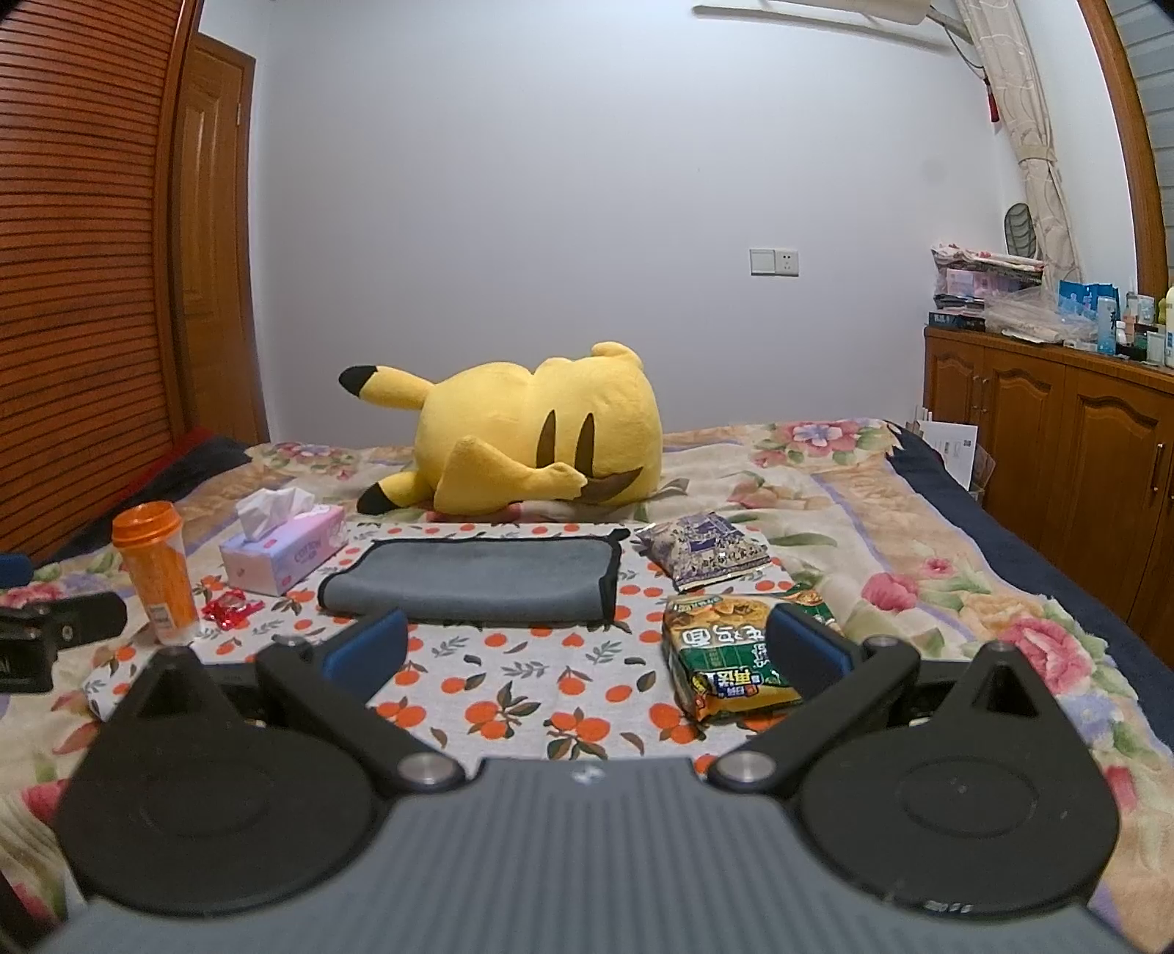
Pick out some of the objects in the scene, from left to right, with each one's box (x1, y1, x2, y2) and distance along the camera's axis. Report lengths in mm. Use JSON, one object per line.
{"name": "orange plastic bottle", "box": [112, 501, 199, 646], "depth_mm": 382}
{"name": "wooden door", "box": [172, 34, 268, 445], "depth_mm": 1589}
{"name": "red wrapped candy", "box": [201, 589, 264, 631], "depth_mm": 480}
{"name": "tissue box", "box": [220, 505, 346, 595], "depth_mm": 515}
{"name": "gray fabric mat", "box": [319, 531, 627, 625], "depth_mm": 531}
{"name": "yellow plush toy", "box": [339, 342, 662, 515], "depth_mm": 770}
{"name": "green snack bag", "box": [662, 584, 838, 723], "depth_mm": 373}
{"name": "wooden door", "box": [923, 338, 983, 423], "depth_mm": 1492}
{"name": "wooden door", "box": [979, 349, 1065, 547], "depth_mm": 1115}

